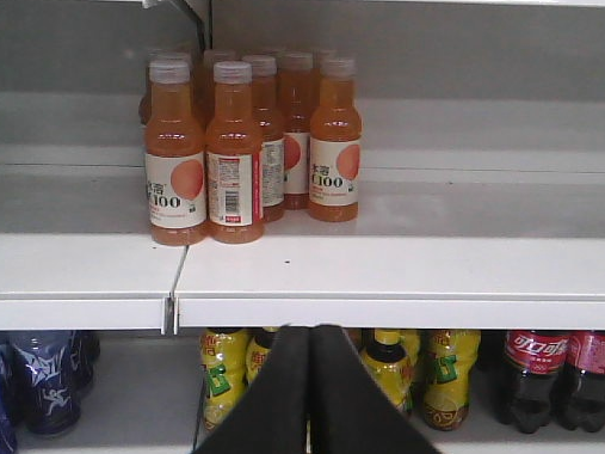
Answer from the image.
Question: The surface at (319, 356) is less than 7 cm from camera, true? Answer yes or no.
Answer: no

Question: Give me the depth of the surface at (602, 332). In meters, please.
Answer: It's about 0.770 m away.

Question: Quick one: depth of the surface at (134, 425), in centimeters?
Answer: Estimated at 83.0 cm.

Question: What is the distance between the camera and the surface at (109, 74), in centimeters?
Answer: Close to 82.9 cm.

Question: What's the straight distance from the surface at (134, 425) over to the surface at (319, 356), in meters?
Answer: It comes to 0.808 m.

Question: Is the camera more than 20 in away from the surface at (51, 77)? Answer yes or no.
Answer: yes

